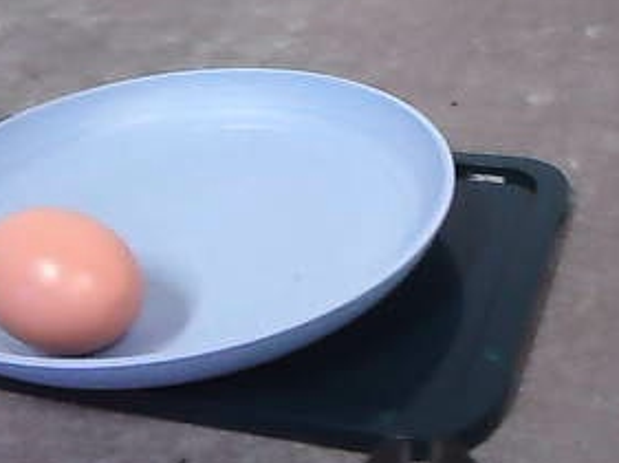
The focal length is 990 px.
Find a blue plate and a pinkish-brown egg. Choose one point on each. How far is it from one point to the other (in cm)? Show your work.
Blue plate: pixel (289, 173), depth ~ 40.8 cm
Pinkish-brown egg: pixel (60, 278), depth ~ 29.8 cm
Difference across the image ~ 6.6 cm
Depth difference = 40.8 - 29.8 = 11.0 cm
Distance = sqrt(difference across the image**2 + depth difference**2) = sqrt(6.6**2 + 11.0**2) = 12.8 cm
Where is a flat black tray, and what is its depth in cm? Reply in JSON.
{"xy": [441, 364], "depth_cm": 31.2}
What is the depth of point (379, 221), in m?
0.37
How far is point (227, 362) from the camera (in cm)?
28.7
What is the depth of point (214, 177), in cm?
41.1
